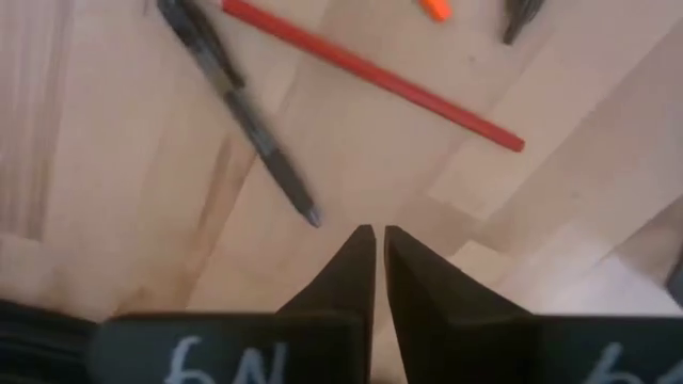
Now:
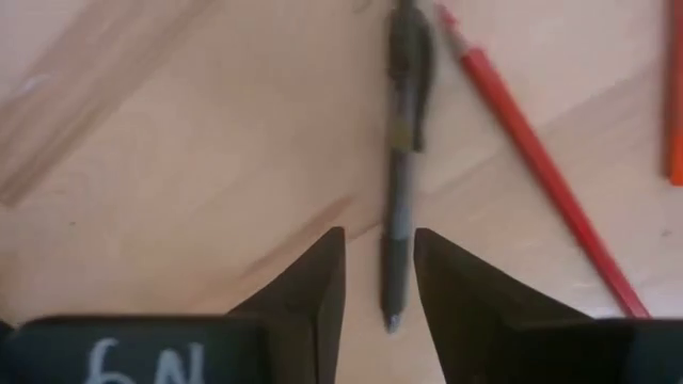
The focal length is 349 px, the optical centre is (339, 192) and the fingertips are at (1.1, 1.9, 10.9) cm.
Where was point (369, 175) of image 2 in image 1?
[225, 119]
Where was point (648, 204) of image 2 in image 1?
[436, 42]
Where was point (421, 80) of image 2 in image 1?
[208, 37]
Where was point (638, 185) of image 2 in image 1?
[417, 30]
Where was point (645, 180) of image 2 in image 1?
[420, 24]
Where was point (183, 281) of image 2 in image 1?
[165, 248]
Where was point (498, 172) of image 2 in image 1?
[313, 74]
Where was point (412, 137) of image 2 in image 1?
[230, 81]
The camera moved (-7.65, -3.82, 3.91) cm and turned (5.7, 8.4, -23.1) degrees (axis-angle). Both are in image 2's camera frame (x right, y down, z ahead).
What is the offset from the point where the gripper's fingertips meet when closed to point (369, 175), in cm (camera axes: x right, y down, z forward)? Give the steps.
In image 1: (225, 119)
Lens distortion: small
With the camera's turn undone = (225, 119) rotated by (-5.7, -8.4, 23.1) degrees = (203, 101)
Disparity in x = 203 - 369 = -166 px
Pixels from centre = 203 - 339 = -136 px
Depth = (focal length × move right - pixels from centre × move ahead) / disparity = (349 × (-7.65) - (-136) × 3.91) / (-166) = (-2669.85 - (-531.76)) / (-166) = -2138.09 / (-166) = 12.9 cm
Right of the camera = (x - centre x) × depth / focal length = (369 - 339) × 12.9 / 349 = 1.1 cm
Down from the camera = (y - centre y) × depth / focal length = (175 - 192) × 12.9 / 349 = -0.6 cm
From the fingertips = (right, down, depth) - fingertips = (1.1, -0.6, 12.9) - (1.1, 1.9, 10.9) = (0.0, -2.5, 2.0) cm
If I closed now, would that point be between the fingertips? no
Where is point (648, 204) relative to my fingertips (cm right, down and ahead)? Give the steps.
In image 1: (436, 42)
Lens distortion: small
With the camera's turn undone = (436, 42) rotated by (-5.7, -8.4, 23.1) degrees = (422, 122)
Disparity in x = 422 - 648 = -226 px
Pixels from centre = 422 - 339 = 83 px
Depth = (focal length × move right - pixels from centre × move ahead) / disparity = (349 × (-7.65) - 83 × 3.91) / (-226) = (-2669.85 - 324.53) / (-226) = -2994.38 / (-226) = 13.2 cm
Right of the camera = (x - centre x) × depth / focal length = (648 - 339) × 13.2 / 349 = 11.7 cm
Down from the camera = (y - centre y) × depth / focal length = (204 - 192) × 13.2 / 349 = 0.5 cm
From the fingertips = (right, down, depth) - fingertips = (11.7, 0.5, 13.2) - (1.1, 1.9, 10.9) = (10.6, -1.4, 2.3) cm
If I closed now, would that point be between the fingertips? no
